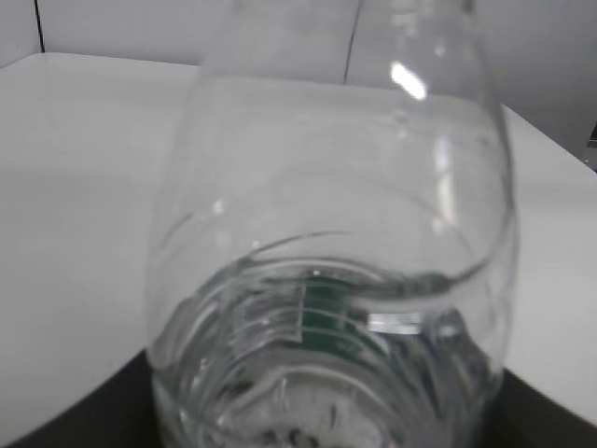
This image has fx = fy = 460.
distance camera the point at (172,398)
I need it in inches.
~3.6 inches

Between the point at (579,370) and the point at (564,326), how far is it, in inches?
~1.2 inches

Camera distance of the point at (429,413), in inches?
~4.2 inches

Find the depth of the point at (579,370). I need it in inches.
~8.6 inches

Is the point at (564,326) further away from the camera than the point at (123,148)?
no

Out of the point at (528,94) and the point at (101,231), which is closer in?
the point at (101,231)

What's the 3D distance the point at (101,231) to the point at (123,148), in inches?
~4.8 inches

